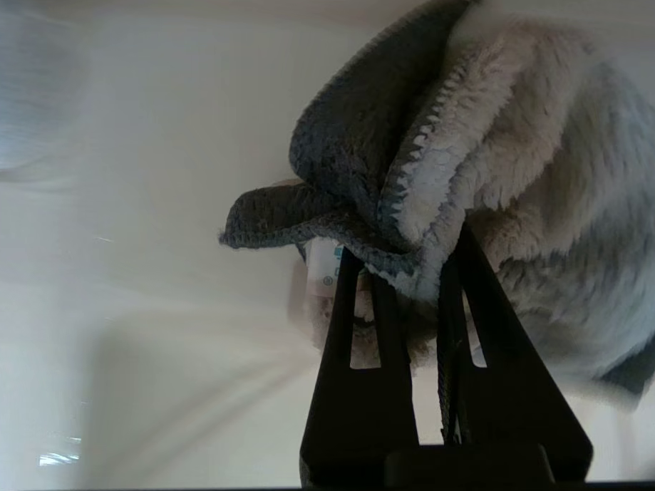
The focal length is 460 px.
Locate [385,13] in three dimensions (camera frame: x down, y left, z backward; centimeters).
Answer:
(-9.7, -2.4, -19.3)

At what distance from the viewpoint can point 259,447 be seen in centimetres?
22.1

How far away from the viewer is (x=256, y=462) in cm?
22.1

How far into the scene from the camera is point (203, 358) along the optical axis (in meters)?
0.220

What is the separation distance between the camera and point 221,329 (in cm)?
21.9

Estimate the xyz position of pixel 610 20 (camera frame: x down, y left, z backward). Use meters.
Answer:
(-0.096, -0.121, -0.188)

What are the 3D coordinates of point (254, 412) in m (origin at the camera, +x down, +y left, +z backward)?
(0.079, 0.035, -0.224)

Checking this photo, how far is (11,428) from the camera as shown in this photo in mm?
226

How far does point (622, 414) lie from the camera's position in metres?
0.241

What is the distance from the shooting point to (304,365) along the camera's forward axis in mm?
223

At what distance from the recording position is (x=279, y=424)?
22.3 centimetres

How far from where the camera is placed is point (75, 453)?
0.224m
